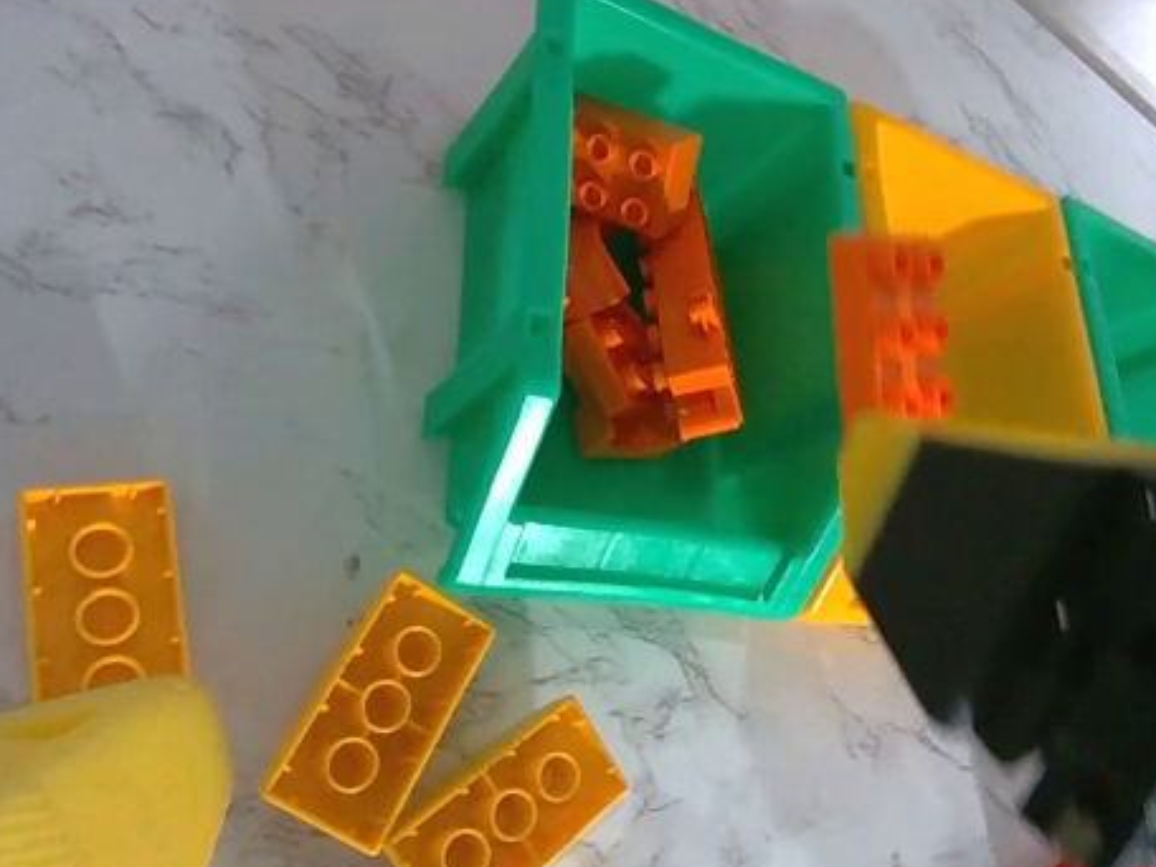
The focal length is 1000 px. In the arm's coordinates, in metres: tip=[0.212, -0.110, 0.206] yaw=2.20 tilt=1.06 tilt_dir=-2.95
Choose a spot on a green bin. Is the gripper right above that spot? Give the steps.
Green bin: at (657, 546)
Spot straight below the gripper: (252, 777)
Offset right in the image ≈ 0.095 m
Offset up in the image ≈ 0.067 m
Image right, in the arm's axes = (cos(yaw), sin(yaw)) = (cos(2.20), sin(2.20)) = (-0.589, 0.808)
Image up, in the arm's axes = (-sin(yaw), cos(yaw)) = (-0.808, -0.589)
Move = offset right · image right + offset up · image up = 0.095 · (-0.589, 0.808) + 0.067 · (-0.808, -0.589) = (-0.110, 0.037) m
Target = tip + move = (0.212, -0.110) + (-0.110, 0.037) = (0.102, -0.073) m
Length of the move = √((-0.110)² + 0.037²) = 0.116 m
Lined up (within 0.02 m)? 0.116 ≥ 0.02, so no
